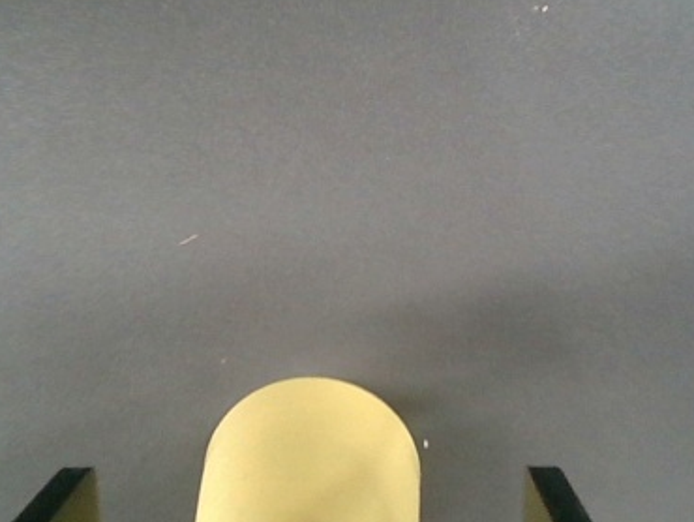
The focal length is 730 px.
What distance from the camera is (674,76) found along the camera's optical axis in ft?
0.767

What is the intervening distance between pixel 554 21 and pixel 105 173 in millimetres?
153

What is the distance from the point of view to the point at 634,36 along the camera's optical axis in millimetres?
231

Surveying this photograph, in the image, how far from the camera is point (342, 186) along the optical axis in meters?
0.239

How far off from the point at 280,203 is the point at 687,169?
13.6cm

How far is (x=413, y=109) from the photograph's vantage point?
0.234m

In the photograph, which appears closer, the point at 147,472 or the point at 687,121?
the point at 687,121

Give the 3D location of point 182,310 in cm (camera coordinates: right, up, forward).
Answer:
(-5.6, -1.7, 24.6)

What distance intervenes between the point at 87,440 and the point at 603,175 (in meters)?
0.199

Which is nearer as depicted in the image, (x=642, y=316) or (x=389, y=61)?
(x=389, y=61)

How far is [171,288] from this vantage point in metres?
0.245

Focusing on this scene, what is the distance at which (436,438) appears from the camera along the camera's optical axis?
10.21 inches

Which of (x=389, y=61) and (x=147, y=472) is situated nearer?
(x=389, y=61)

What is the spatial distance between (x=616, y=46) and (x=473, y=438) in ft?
0.464

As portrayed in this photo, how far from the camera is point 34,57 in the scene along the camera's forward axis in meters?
0.227

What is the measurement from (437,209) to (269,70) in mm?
71

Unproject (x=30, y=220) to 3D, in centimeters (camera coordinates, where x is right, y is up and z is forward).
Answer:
(-10.4, 1.3, 23.8)

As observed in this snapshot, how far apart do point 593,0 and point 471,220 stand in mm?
80

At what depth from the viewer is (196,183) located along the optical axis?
0.237 m

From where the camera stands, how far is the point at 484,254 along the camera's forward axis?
245mm

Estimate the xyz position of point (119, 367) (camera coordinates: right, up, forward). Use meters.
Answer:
(-0.078, -0.036, 0.250)
